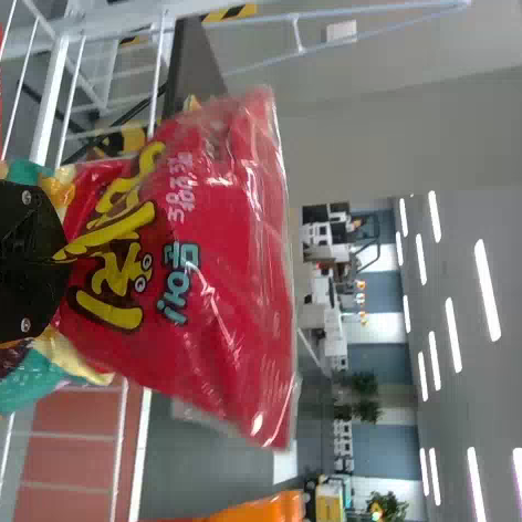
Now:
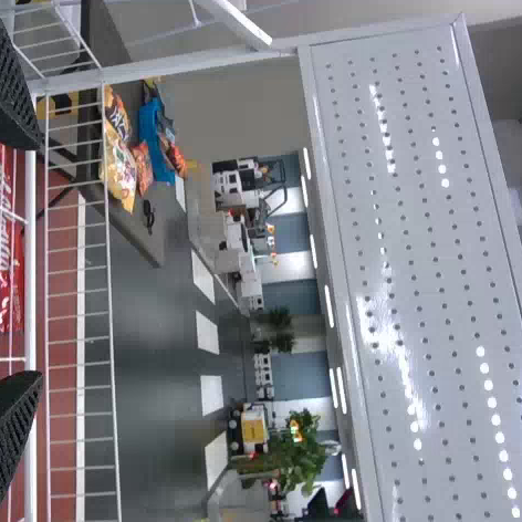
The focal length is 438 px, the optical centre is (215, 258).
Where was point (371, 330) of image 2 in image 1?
out of view
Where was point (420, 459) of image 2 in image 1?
out of view
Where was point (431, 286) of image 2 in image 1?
out of view
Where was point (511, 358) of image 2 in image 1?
out of view
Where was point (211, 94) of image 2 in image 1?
[310, 128]
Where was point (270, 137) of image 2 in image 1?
[374, 179]
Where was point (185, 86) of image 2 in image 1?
[281, 119]
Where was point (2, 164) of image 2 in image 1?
out of view
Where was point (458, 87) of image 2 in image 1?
out of view
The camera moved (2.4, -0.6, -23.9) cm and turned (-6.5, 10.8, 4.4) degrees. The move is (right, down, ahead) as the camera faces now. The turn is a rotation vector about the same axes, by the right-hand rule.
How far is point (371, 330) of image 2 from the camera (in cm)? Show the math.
Match in image 1: out of view, so can't triangulate
Estimated depth ≈ 44.0 cm
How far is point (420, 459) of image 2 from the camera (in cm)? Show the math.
Match in image 1: out of view, so can't triangulate
Estimated depth ≈ 40.5 cm
